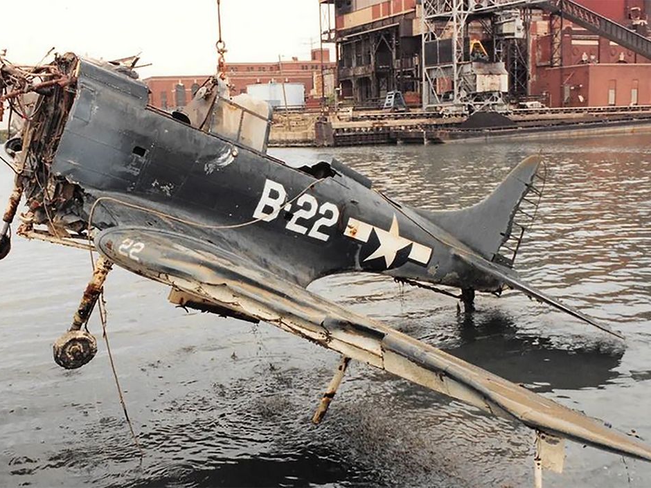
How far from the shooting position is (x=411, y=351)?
672 centimetres

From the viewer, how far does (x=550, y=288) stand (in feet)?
52.0

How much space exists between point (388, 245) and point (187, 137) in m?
3.74

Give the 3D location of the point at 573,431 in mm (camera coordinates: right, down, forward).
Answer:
(2183, 1655, 5883)

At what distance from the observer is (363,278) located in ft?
59.4

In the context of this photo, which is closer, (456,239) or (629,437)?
(629,437)

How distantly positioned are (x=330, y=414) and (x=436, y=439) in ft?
5.31

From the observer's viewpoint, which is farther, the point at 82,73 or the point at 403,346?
the point at 82,73

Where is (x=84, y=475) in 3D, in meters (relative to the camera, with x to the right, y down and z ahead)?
(-2.95, 2.84, 8.12)

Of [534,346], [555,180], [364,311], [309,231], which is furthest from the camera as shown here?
[555,180]

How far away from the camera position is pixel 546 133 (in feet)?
230

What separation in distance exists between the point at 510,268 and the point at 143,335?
294 inches

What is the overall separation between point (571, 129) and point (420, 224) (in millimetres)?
65669

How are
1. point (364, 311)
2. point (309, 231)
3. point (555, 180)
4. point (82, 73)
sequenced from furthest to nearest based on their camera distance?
point (555, 180), point (364, 311), point (309, 231), point (82, 73)

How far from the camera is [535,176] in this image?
13412mm

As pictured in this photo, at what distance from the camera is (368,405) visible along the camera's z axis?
9.94 metres

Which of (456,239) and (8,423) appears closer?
(8,423)

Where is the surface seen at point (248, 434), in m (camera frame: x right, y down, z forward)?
(-1.06, 2.60, 9.08)

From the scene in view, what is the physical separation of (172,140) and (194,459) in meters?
4.19

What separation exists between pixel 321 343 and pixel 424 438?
2.71m

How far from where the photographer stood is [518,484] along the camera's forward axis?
7797 millimetres

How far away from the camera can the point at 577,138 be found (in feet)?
229

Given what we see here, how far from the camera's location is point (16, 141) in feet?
30.7
